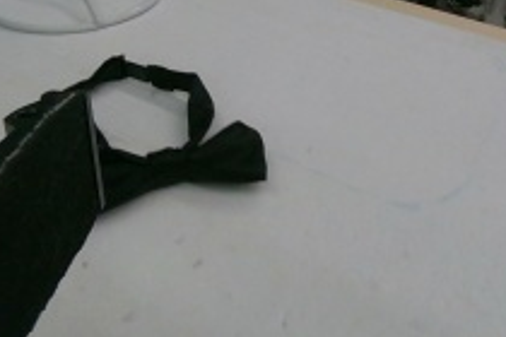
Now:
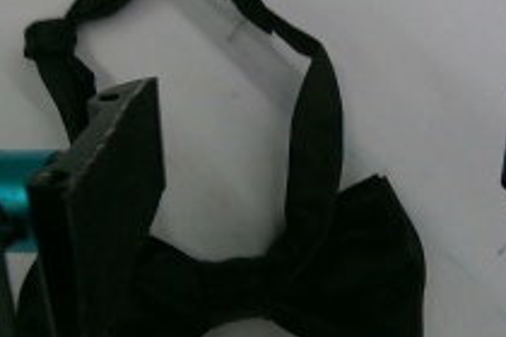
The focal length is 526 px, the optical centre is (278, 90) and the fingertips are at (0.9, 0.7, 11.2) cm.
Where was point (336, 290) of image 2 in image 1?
[218, 152]
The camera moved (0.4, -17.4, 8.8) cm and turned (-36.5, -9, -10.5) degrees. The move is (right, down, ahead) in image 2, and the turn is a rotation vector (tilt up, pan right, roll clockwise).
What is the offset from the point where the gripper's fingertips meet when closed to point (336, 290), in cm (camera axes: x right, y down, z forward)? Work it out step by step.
Match in image 1: (218, 152)
Lens distortion: small
With the camera's turn undone = (218, 152) rotated by (36.5, 9, 10.5) degrees = (324, -215)
Shift in y = -215 − 290 = -505 px
Pixels from centre = -215 − 90 = -305 px
Depth = (focal length × move down − pixels from centre × move ahead) / shift = (526 × (-17.4) − (-305) × 8.8) / (-505) = (-9152.4 − (-2684)) / (-505) = -6468.4 / (-505) = 12.8 cm
Right of the camera = (x − centre x) × depth / focal length = (336 − 278) × 12.8 / 526 = 1.4 cm
Down from the camera = (y − centre y) × depth / focal length = (290 − 90) × 12.8 / 526 = 4.9 cm
From the fingertips = (right, down, depth) − fingertips = (1.4, 4.9, 12.8) − (0.9, 0.7, 11.2) = (0.5, 4.2, 1.6) cm
Between the fingers? no
